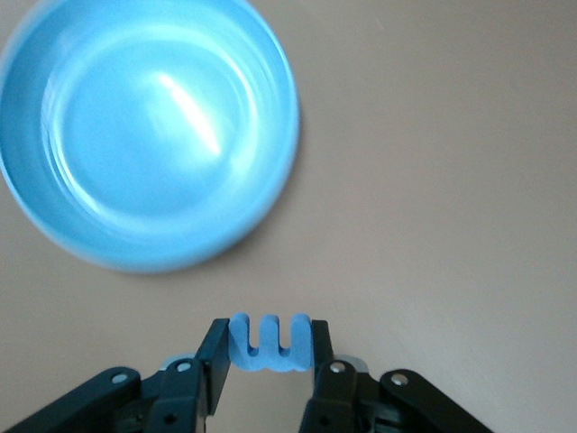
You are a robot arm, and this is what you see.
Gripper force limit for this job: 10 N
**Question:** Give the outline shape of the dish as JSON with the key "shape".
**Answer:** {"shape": "round"}

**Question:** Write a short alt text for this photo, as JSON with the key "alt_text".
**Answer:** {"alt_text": "A black robot gripper holding a small light blue piece with three prongs, near a shiny blue dish on a plain greyish surface"}

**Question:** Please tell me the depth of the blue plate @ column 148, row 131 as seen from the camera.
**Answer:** 0.245 m.

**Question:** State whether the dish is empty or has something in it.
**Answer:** Empty

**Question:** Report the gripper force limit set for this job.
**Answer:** 10 N

